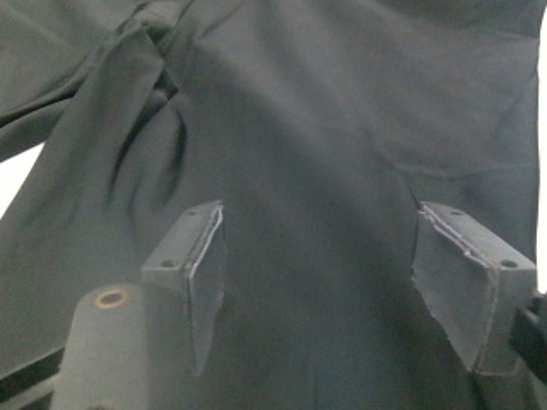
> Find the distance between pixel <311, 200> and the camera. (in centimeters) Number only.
15.1
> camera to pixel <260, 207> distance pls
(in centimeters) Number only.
14.6
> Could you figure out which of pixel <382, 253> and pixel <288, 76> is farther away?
pixel <288, 76>
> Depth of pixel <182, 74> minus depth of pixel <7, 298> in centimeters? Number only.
7.3
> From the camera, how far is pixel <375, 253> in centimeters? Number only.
12.8
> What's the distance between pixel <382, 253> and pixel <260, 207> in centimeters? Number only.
4.9
